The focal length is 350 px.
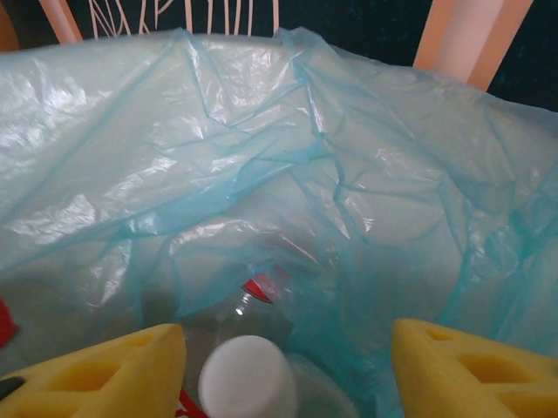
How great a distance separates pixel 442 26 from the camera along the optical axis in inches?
7.11

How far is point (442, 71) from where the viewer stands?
0.196 metres

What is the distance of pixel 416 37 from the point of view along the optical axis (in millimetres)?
190

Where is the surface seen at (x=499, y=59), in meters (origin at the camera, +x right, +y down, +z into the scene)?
(0.115, -0.080, 0.178)

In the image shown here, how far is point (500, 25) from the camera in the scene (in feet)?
0.553

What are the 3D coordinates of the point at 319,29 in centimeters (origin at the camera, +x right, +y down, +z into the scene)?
(2.5, -11.5, 21.4)

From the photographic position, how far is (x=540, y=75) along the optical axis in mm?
174

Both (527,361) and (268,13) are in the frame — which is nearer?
(527,361)

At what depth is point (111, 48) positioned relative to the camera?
11.5cm

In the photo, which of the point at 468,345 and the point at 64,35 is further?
the point at 64,35

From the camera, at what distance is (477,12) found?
0.169 metres

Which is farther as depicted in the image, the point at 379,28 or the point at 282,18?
the point at 282,18

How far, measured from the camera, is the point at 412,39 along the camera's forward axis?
0.192 metres

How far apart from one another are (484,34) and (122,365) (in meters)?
0.211

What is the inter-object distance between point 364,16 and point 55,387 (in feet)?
0.710

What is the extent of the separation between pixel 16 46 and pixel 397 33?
17.27 inches

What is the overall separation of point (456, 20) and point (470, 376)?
181 mm
